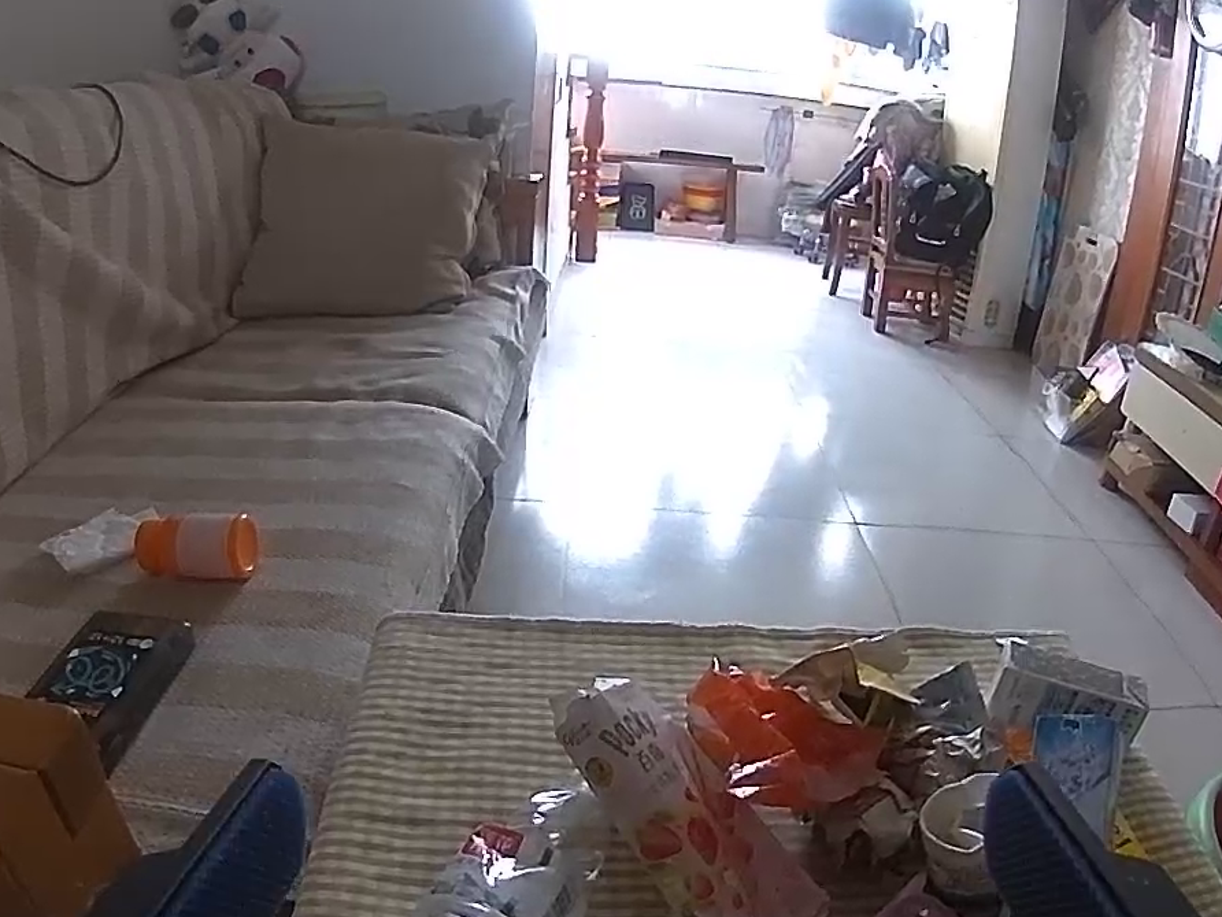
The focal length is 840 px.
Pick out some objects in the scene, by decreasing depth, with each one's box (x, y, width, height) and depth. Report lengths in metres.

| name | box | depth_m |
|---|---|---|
| black box | [615, 180, 41, 53] | 4.473 |
| beige pillow | [233, 122, 256, 196] | 1.487 |
| crumpled white paper | [40, 507, 119, 69] | 0.724 |
| orange pill bottle | [134, 514, 126, 67] | 0.676 |
| black box | [27, 613, 166, 161] | 0.541 |
| orange plastic bag | [688, 662, 198, 154] | 0.410 |
| white paper cup | [919, 773, 78, 129] | 0.376 |

